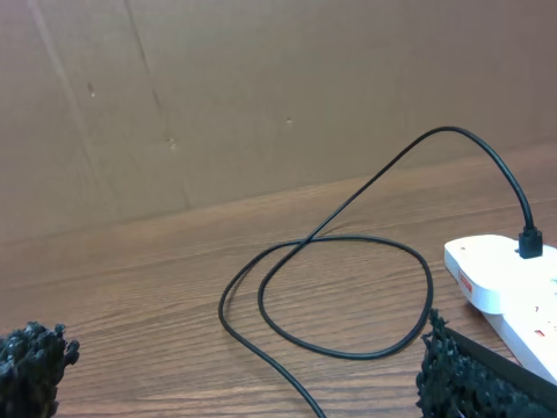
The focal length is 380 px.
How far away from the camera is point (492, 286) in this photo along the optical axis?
28.9 cm

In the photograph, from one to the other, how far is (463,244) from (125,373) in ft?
1.131

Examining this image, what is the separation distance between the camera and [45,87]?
561 millimetres

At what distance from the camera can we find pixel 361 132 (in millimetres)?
603

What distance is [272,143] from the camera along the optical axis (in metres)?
0.606

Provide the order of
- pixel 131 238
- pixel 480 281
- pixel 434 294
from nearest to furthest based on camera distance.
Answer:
pixel 480 281, pixel 434 294, pixel 131 238

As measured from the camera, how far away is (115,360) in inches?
14.01

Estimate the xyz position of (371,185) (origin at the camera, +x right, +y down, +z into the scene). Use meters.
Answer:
(0.143, -0.037, 0.599)

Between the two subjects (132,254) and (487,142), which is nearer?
(132,254)

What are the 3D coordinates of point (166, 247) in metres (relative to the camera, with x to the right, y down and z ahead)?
(-0.164, 0.057, 0.540)

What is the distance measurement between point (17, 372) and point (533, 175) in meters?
0.604

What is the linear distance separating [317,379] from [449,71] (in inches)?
18.85

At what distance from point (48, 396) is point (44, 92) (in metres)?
0.620

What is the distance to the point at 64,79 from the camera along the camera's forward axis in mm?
557

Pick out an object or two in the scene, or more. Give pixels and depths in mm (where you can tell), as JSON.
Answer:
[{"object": "strip", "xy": [528, 289], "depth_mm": 289}, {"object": "cable", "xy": [344, 238]}]

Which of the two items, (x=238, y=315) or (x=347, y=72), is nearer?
(x=238, y=315)

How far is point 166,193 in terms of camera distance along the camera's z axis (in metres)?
0.640

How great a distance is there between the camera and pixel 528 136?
61.0cm
